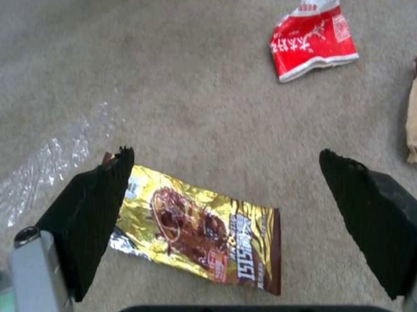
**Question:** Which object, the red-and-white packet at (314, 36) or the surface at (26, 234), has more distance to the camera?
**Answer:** The red-and-white packet at (314, 36)

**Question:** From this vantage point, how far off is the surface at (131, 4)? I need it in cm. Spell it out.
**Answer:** Forty-two centimetres

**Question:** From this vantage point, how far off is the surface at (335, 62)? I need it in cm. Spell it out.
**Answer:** Thirty-eight centimetres

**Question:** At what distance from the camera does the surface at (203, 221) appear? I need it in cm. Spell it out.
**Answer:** Twenty-five centimetres

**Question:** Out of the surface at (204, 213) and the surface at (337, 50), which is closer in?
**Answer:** The surface at (204, 213)

